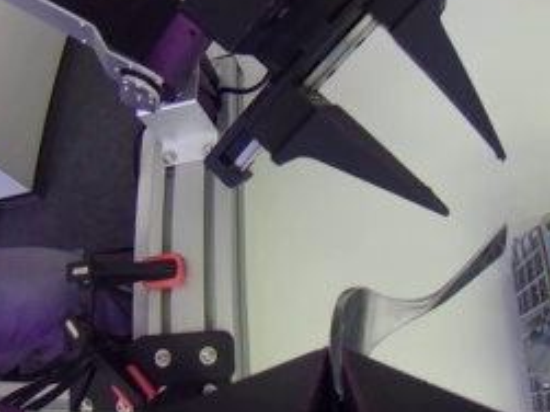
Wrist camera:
(1) In terms of depth, which comes first from the camera: the surface at (211, 382) or the surface at (428, 145)?
Solution: The surface at (211, 382), it seems.
(2) What's the depth of the surface at (42, 53) in this frame in centimetres?
Solution: Its depth is about 156.3 cm.
(3) Tell me the distance between the camera and the surface at (307, 242). Use centimetres.
Solution: 44.0 cm from the camera.
(4) How far does the surface at (97, 174) lie from the point of view of this shot in centimetres?
Solution: I'd say 143.2 cm.
(5) In this photo, does the surface at (79, 347) lie less than 70 cm from the point the shot was taken from? (Y/N)
Solution: Y
